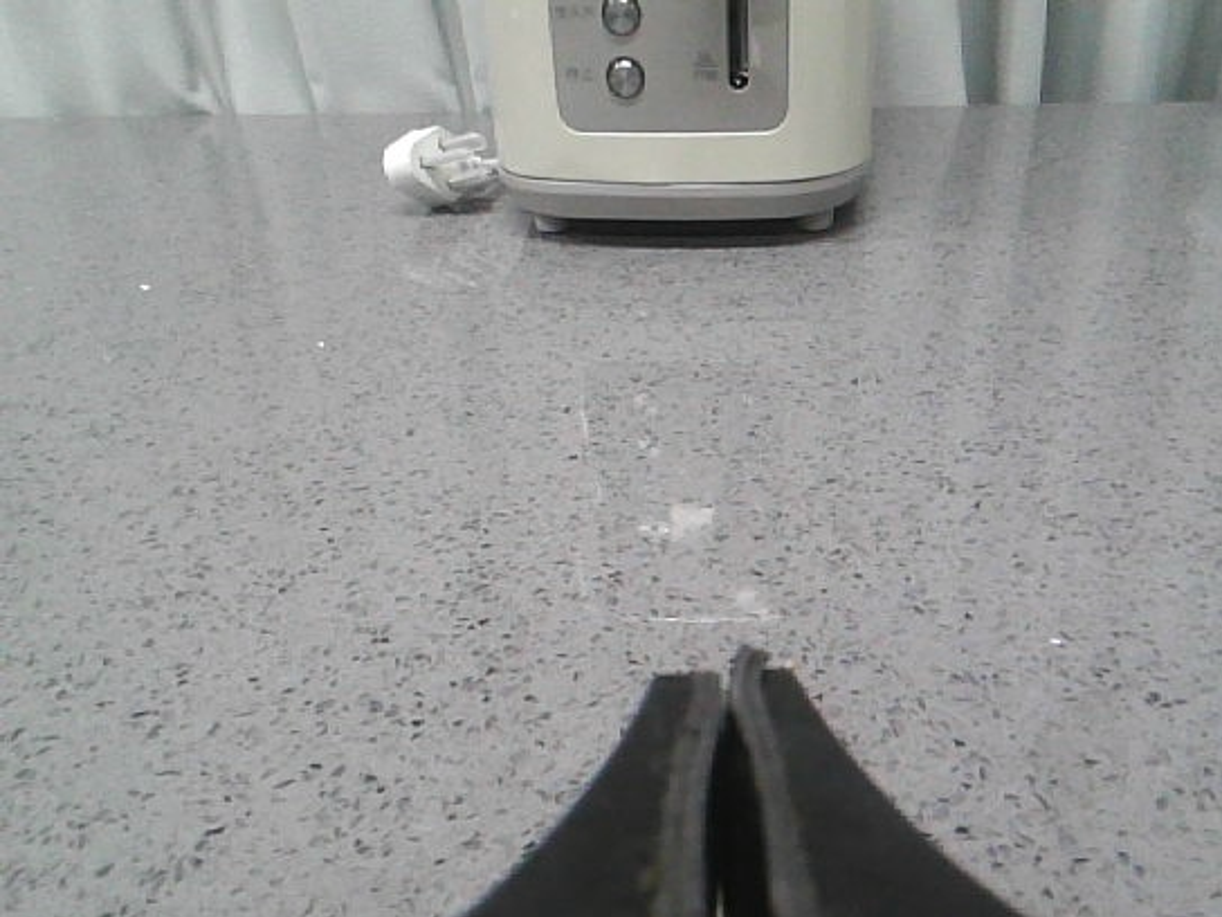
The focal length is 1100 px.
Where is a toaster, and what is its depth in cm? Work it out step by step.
Pixel: (641, 111)
Edges: (495, 115), (870, 115)
Apparent span = 870 - 495 = 375 px
Actual span ≈ 14.1 cm
Distance from the camera = focal length · actual span / apparent span = 1100 · 14.1 / 375 = 41.4 cm
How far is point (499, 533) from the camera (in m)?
0.256
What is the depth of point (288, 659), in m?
0.219
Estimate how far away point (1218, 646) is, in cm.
21.5
